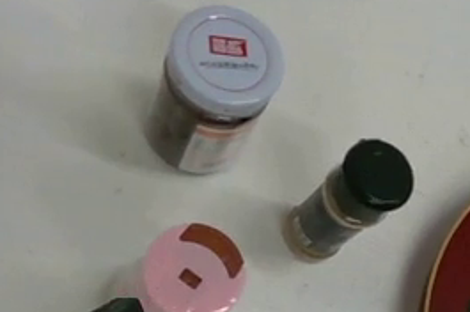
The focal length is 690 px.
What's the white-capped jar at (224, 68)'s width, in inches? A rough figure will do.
2 inches

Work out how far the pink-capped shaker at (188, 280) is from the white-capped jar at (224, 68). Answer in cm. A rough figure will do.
12 centimetres

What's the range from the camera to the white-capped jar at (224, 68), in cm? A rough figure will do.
36 centimetres

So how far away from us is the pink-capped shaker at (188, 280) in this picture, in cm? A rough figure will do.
31 centimetres

